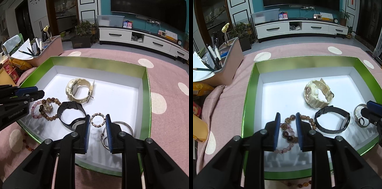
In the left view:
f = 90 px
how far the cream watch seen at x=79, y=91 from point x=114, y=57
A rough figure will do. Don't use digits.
twenty-two centimetres
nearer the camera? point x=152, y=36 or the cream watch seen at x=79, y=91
the cream watch seen at x=79, y=91
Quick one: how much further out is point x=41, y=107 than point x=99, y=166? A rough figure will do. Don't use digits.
nine centimetres
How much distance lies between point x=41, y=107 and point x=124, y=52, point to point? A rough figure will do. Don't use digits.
forty centimetres
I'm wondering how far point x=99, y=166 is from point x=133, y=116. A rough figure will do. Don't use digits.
twelve centimetres
